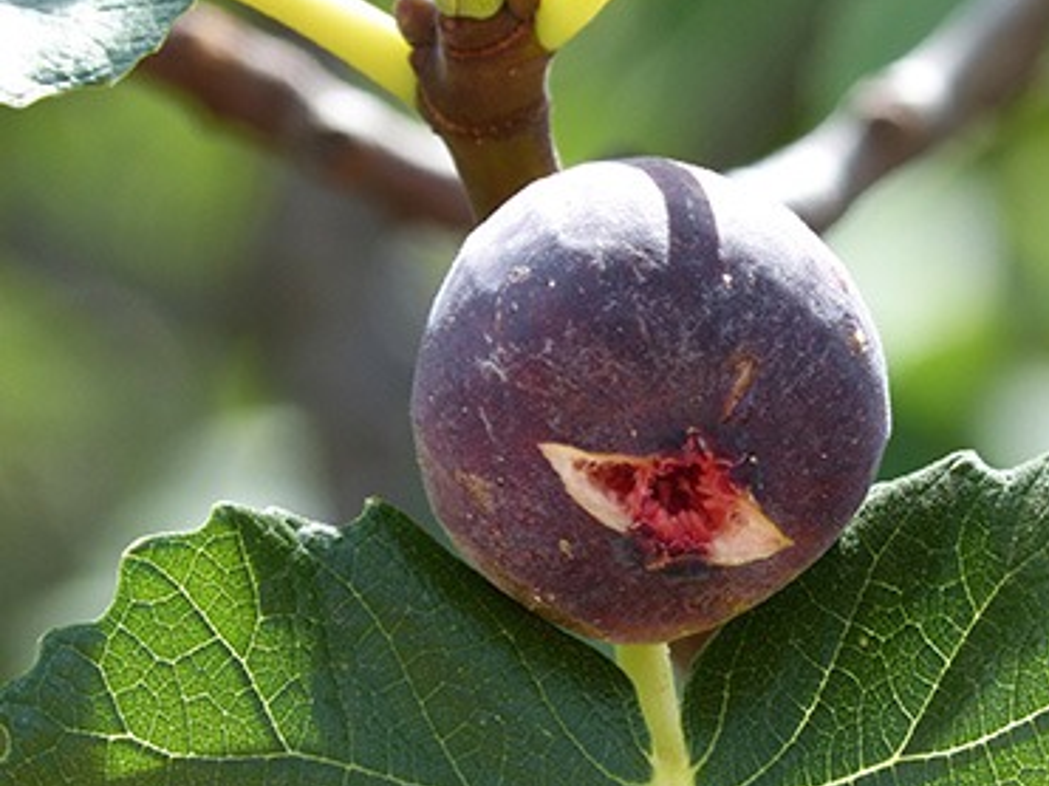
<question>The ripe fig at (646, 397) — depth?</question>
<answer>0.373 meters</answer>
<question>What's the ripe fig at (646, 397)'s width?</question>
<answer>0.045 meters</answer>
